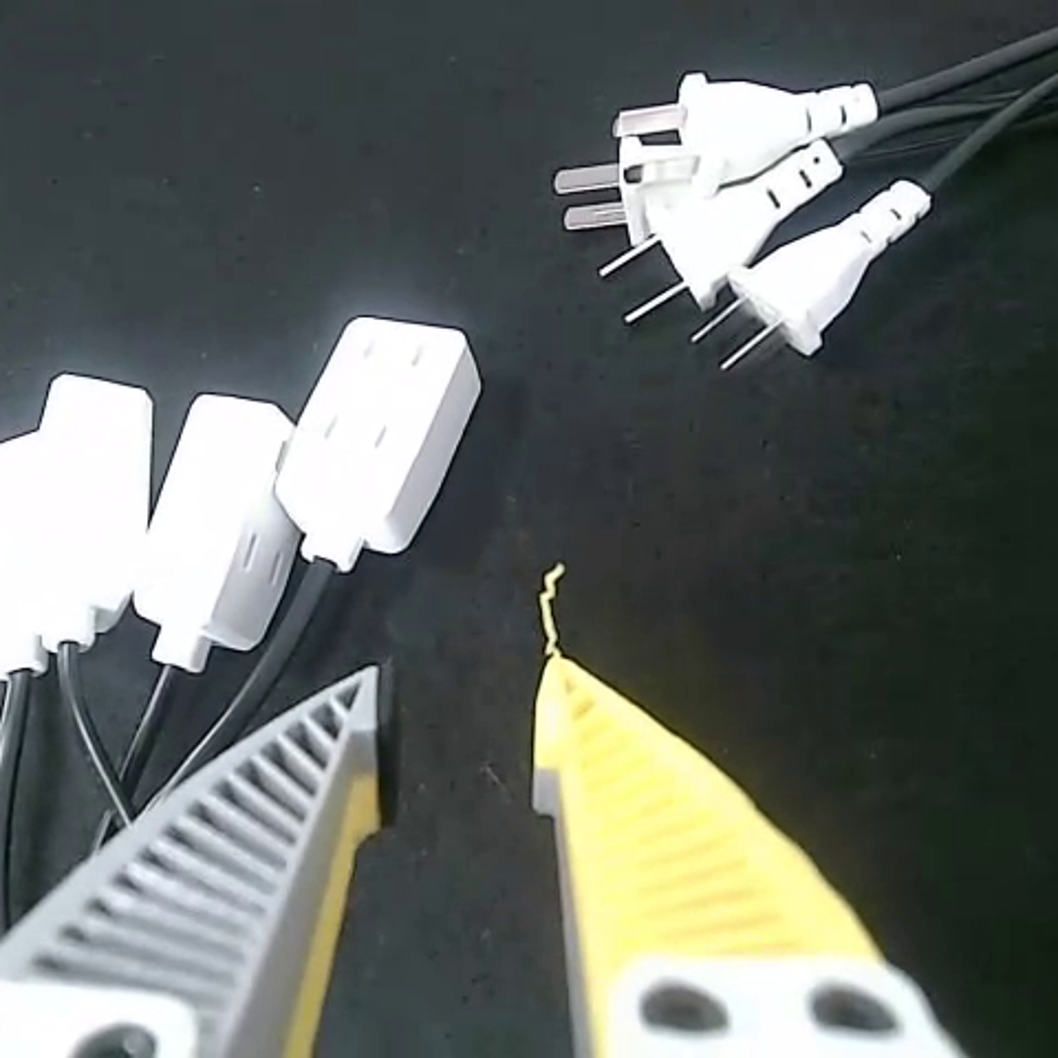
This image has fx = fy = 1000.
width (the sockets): 0.03 m
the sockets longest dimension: 0.06 m
